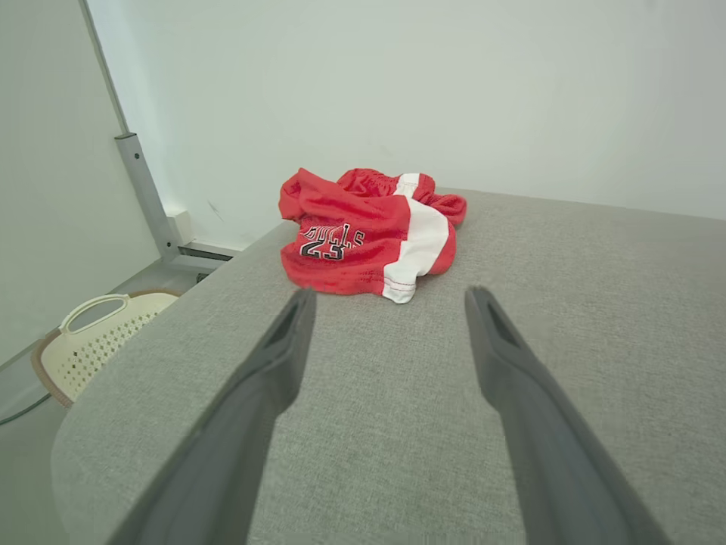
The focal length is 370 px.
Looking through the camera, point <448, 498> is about 18.6 centimeters away.
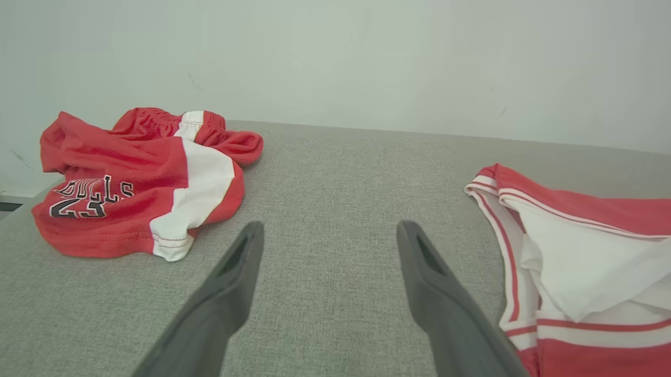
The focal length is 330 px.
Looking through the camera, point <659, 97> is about 60.1 centimeters away.
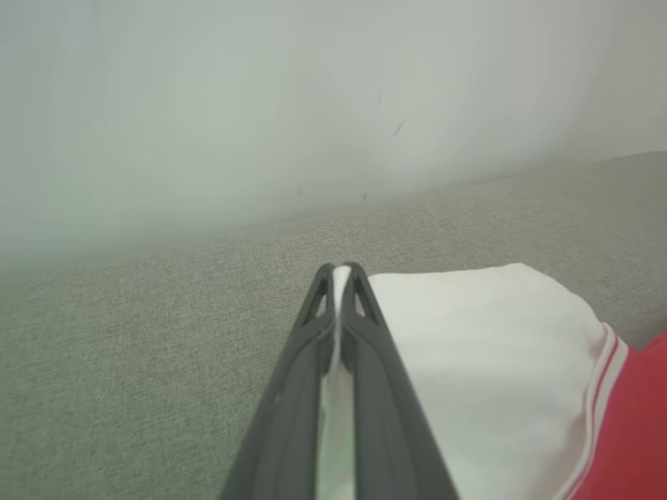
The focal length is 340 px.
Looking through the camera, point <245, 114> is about 31.3 centimeters away.
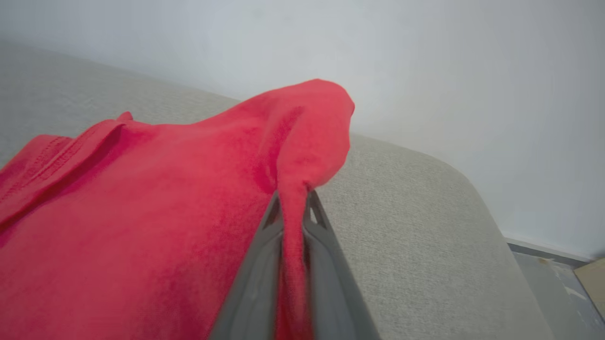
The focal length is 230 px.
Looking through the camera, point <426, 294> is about 18.4 centimeters away.
